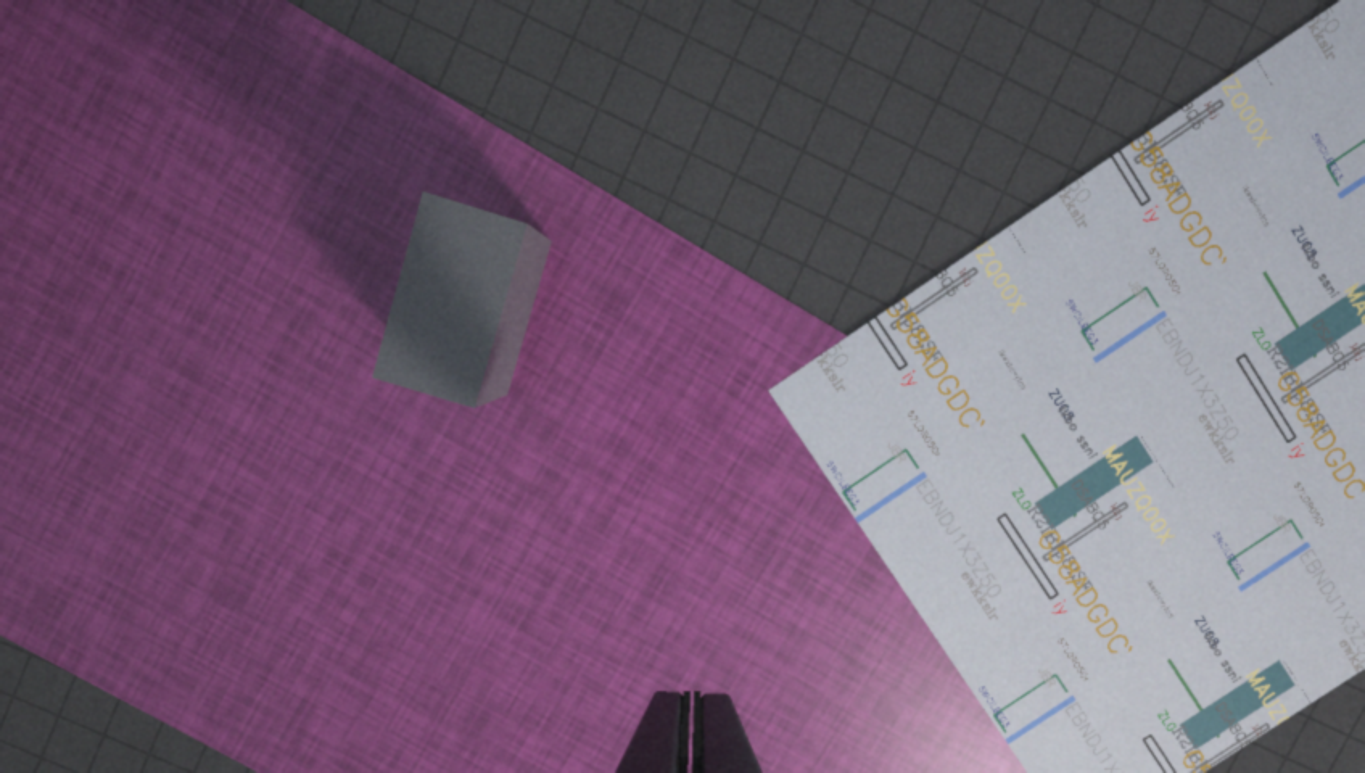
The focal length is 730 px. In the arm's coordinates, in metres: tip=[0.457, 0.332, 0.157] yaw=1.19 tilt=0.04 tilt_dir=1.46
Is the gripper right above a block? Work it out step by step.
Block: at (461, 303)
Spot straight below the gripper: (683, 566)
Error right in the picture ≈ -0.068 m
Error up in the picture ≈ 0.091 m
Picture right, in the arm's axes = (cos(yaw), sin(yaw)) = (cos(1.19), sin(1.19)) = (0.372, 0.928)
Picture up, in the arm's axes = (-sin(yaw), cos(yaw)) = (-0.928, 0.372)
Move = error right × picture right + error up × picture up = -0.068 × (0.372, 0.928) + 0.091 × (-0.928, 0.372) = (-0.110, -0.029) m
Target = tip + move = (0.457, 0.332) + (-0.110, -0.029) = (0.347, 0.303) m
Distance to move = √((-0.110)² + (-0.029)²) = 0.114 m
Lined up (within 0.02 m)? 0.114 ≥ 0.02, so no
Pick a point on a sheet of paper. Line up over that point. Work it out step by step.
Sheet of paper: at (1137, 430)
Spot straight below the gripper: (683, 566)
Error right in the picture ≈ 0.161 m
Error up in the picture ≈ 0.054 m
Picture right, in the arm's axes = (cos(yaw), sin(yaw)) = (cos(1.19), sin(1.19)) = (0.372, 0.928)
Picture up, in the arm's axes = (-sin(yaw), cos(yaw)) = (-0.928, 0.372)
Move = error right × picture right + error up × picture up = 0.161 × (0.372, 0.928) + 0.054 × (-0.928, 0.372) = (0.010, 0.169) m
Target = tip + move = (0.457, 0.332) + (0.010, 0.169) = (0.467, 0.501) m
Distance to move = √(0.010² + 0.169²) = 0.169 m
Already lined up (within 0.02 m)? 0.169 ≥ 0.02, so no
